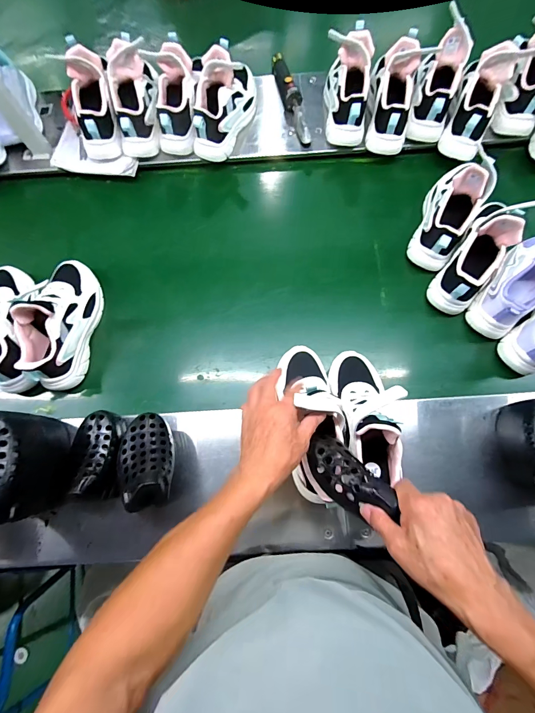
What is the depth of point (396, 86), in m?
0.628
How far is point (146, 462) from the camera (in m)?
0.440
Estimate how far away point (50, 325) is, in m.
0.571
